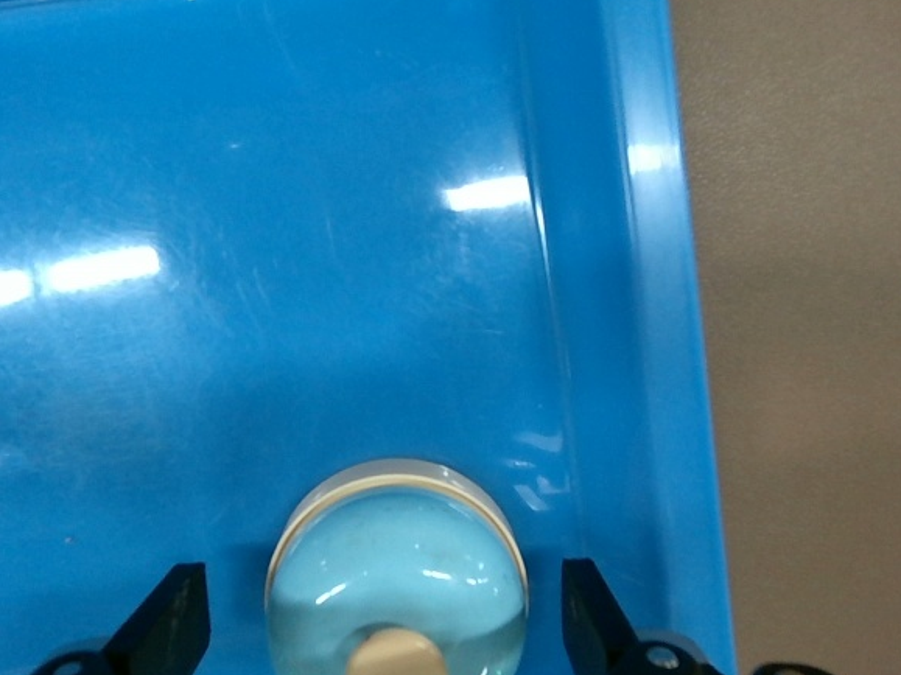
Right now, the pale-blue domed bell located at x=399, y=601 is 42 millimetres from the gripper tips.
